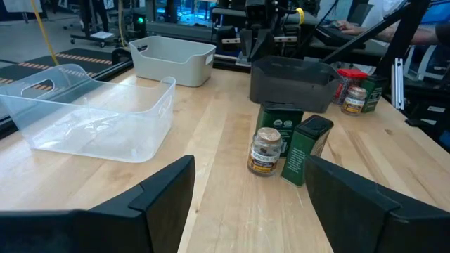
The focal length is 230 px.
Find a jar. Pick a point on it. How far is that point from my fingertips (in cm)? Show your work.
Where the fingertips would meet: at (247, 168), depth ~ 11.0 cm
Jar: at (266, 144), depth ~ 29.3 cm
Forward = object depth - fingertip depth = 29.3 - 11.0 = 18.3 cm
Right of the fingertips ~ 4.0 cm
Down from the fingertips ~ 0.1 cm
Total distance = sqrt(forward**2 + right**2 + down**2) = sqrt(18.3**2 + 4.0**2 + 0.1**2) = 18.7 cm
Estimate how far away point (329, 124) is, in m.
0.29
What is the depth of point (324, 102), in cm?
49.6
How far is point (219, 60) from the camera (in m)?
0.74
